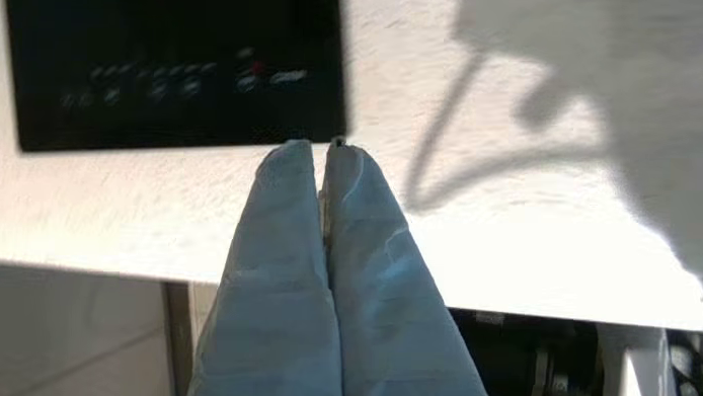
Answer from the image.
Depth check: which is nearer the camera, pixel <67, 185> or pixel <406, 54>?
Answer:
pixel <406, 54>
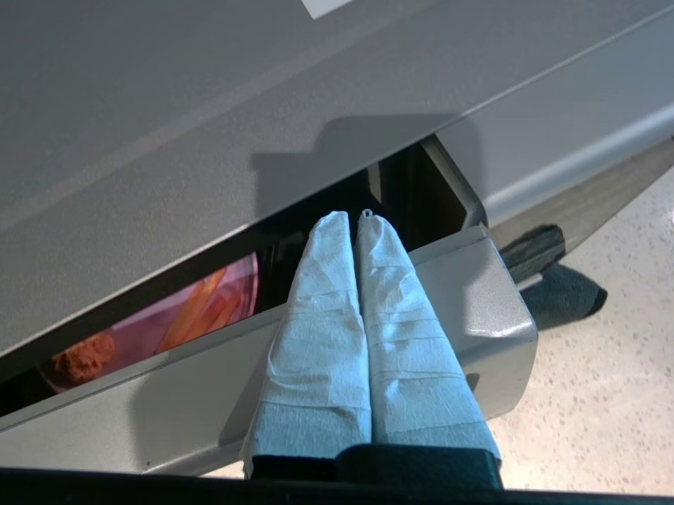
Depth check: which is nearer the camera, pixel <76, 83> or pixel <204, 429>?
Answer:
pixel <204, 429>
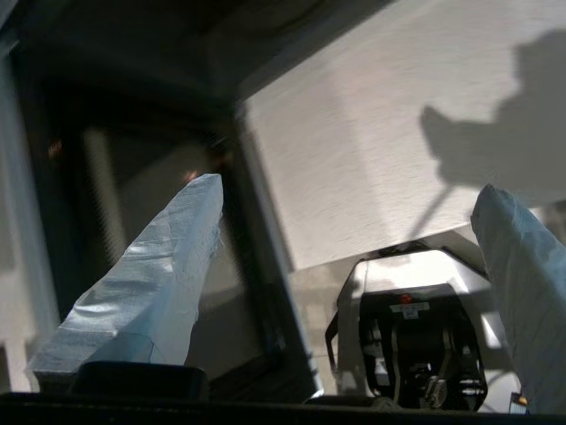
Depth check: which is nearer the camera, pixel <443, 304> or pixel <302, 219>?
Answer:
pixel <302, 219>
